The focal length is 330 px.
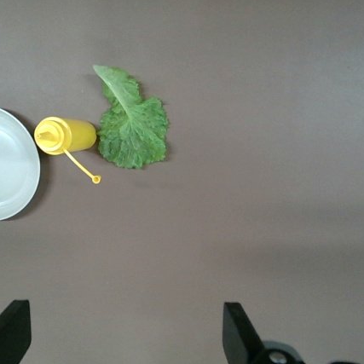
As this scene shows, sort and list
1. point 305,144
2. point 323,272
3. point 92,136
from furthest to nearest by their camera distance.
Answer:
1. point 323,272
2. point 305,144
3. point 92,136

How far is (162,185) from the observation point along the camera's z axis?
21.90 inches

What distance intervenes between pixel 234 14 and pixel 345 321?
54.7 cm

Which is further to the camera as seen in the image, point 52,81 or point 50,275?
point 50,275

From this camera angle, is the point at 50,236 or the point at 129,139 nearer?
the point at 129,139

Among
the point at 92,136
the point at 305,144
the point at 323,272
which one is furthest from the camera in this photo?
the point at 323,272

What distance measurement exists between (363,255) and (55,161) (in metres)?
0.55

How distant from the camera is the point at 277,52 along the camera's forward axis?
0.52m

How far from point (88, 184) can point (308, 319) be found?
0.45 metres

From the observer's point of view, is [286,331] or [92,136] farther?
[286,331]

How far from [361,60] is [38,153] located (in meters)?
0.53

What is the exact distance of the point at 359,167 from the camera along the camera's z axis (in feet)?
1.81

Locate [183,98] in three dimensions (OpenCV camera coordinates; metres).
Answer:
(0.001, -0.133, 0.533)

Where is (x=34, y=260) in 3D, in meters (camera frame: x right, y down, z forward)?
(-0.270, 0.144, 0.578)

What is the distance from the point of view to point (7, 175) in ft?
1.79

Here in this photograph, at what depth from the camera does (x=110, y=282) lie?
1.919 feet

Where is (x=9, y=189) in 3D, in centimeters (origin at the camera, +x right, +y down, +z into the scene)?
(-30.3, 1.3, 54.9)

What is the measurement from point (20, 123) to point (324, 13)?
1.629ft

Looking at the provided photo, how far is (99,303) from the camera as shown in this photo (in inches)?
23.30

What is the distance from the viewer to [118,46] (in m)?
0.52

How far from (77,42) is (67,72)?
0.160 feet

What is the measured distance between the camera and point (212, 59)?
52.4 cm

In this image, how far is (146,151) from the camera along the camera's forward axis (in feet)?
1.75
